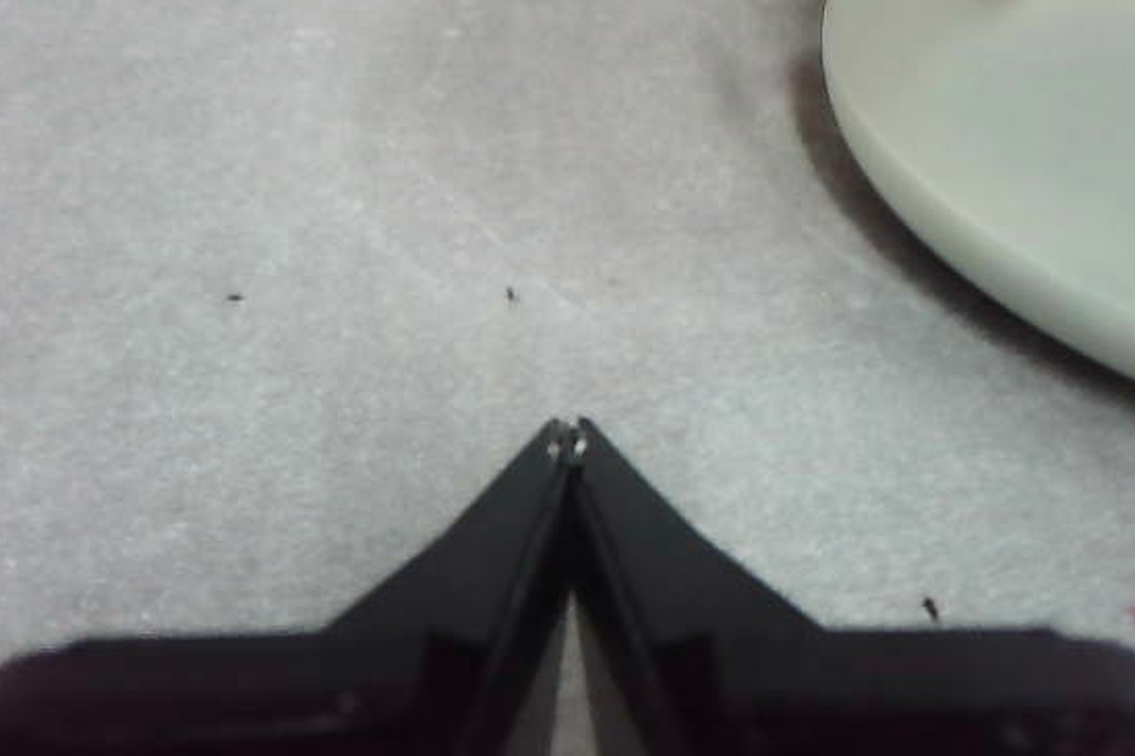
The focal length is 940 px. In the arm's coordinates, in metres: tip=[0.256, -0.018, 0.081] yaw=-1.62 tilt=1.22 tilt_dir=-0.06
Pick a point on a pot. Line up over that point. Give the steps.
Pot: at (1020, 11)
Where the gripper would land: (550, 677)
Gap right in the image ≈ 0.091 m
Gap up in the image ≈ 0.099 m
Image right, in the arm's axes = (cos(yaw), sin(yaw)) = (cos(-1.62), sin(-1.62)) = (-0.049, -0.999)
Image up, in the arm's axes = (-sin(yaw), cos(yaw)) = (0.999, -0.049)
Move = gap right · image right + gap up · image up = 0.091 · (-0.049, -0.999) + 0.099 · (0.999, -0.049) = (0.094, -0.096) m
Target = tip + move = (0.256, -0.018) + (0.094, -0.096) = (0.350, -0.114) m
Distance to move = √(0.094² + (-0.096)²) = 0.134 m
Lined up before moving (within 0.02 m)? 0.134 ≥ 0.02, so no
